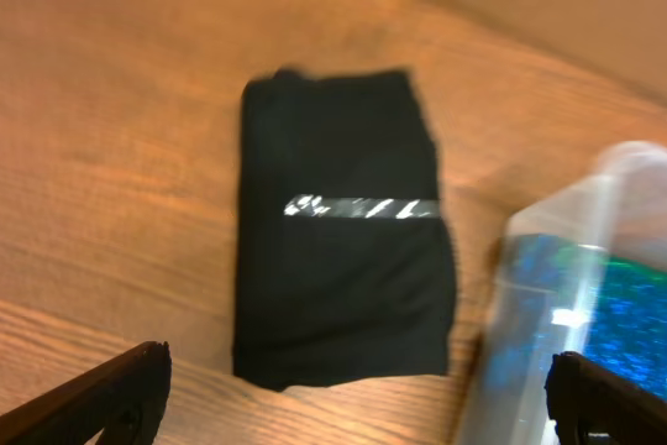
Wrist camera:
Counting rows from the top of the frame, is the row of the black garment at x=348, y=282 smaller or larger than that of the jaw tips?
smaller

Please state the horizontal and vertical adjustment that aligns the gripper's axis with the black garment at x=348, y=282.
1.0 cm to the left / 10.1 cm down

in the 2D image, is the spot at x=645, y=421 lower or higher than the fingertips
lower

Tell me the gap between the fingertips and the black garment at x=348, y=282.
20.9 cm

